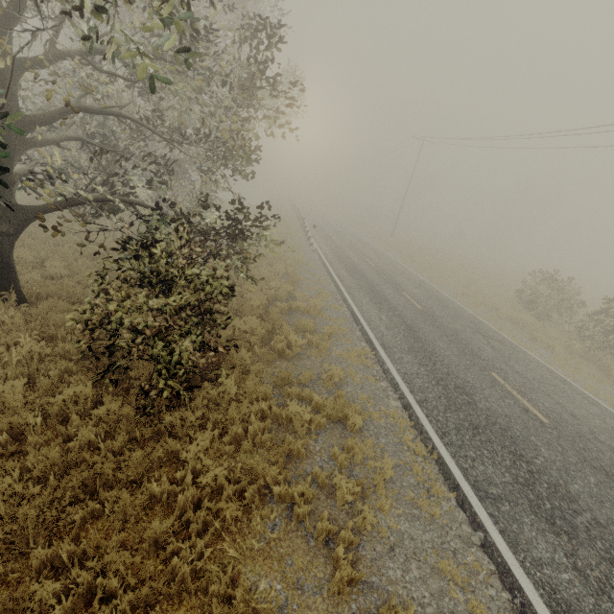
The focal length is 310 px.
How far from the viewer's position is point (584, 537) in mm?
5148

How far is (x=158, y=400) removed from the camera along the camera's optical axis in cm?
572

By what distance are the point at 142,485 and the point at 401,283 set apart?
16798mm

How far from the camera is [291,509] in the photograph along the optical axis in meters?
4.79

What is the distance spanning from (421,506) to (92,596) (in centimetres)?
480

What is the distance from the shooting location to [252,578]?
3.95m

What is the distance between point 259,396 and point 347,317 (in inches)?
255

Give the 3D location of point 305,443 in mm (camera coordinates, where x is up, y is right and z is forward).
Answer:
(-2569, -27, 5770)

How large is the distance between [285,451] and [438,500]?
114 inches

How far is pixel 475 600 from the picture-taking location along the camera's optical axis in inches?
164

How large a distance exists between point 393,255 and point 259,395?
25354 mm

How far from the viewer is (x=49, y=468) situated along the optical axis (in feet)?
14.6

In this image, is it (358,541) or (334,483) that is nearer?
(358,541)

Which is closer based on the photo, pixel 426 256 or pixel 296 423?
pixel 296 423

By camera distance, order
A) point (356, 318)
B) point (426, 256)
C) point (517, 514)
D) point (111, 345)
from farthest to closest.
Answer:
1. point (426, 256)
2. point (356, 318)
3. point (111, 345)
4. point (517, 514)

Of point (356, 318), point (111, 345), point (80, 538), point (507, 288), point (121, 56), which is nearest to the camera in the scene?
point (121, 56)

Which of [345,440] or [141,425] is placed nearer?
[141,425]

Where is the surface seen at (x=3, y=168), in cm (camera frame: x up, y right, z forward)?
(152, -332, 336)

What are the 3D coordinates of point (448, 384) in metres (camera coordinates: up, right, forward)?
(-2.22, 4.08, 8.84)

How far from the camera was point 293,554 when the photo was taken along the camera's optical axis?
13.9 feet

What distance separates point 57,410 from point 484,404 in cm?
958
